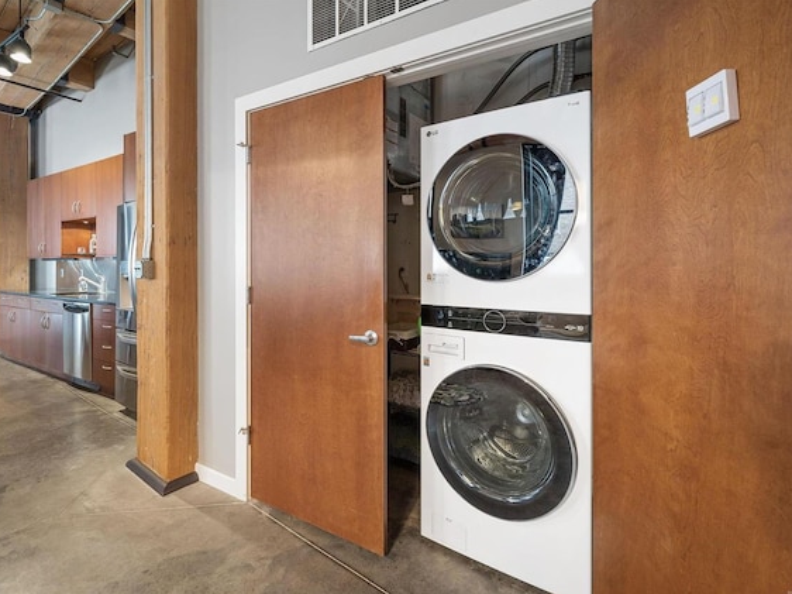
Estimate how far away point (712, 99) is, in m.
0.896
